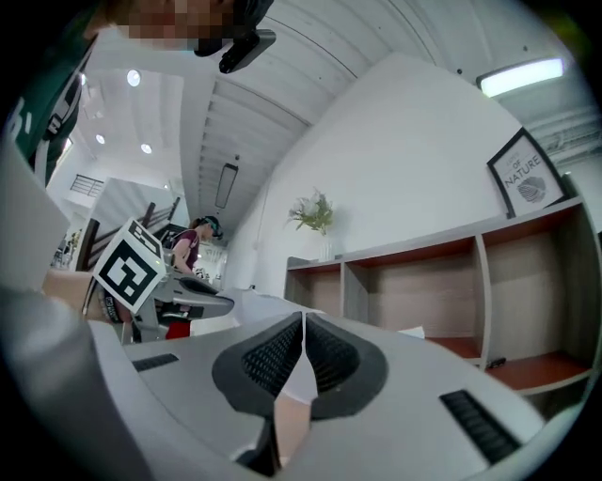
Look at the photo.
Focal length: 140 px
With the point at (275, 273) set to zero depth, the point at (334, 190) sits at -0.33 metres.
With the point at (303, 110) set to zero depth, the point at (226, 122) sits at 0.28 metres.
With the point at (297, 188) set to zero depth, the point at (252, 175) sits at 1.13 metres.
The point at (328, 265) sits 0.45 metres from the camera.
